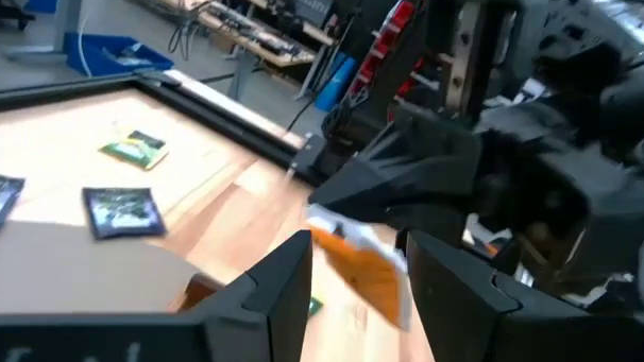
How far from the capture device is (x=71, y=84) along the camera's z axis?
0.484 metres

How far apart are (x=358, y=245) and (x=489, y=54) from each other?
10.5 centimetres

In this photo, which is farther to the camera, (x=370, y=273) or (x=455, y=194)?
(x=455, y=194)

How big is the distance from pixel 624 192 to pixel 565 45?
0.104m

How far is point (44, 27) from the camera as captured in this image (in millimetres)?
2586

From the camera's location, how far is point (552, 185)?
0.156m

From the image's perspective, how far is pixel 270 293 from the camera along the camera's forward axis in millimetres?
66

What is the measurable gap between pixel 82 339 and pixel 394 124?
0.178 m

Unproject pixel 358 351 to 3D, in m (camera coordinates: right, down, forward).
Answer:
(0.037, 0.174, 0.344)

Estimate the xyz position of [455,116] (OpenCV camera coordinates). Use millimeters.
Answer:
(66, -32, 169)

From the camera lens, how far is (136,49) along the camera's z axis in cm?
261.8

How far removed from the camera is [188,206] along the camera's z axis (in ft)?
1.346

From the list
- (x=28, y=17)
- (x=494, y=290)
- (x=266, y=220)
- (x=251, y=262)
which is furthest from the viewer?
(x=28, y=17)

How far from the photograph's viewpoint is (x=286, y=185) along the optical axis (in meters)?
0.564

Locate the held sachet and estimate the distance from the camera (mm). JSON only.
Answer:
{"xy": [366, 272], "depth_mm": 143}

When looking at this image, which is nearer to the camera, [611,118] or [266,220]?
[611,118]

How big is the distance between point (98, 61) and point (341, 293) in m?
2.507

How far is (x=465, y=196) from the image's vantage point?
0.174m
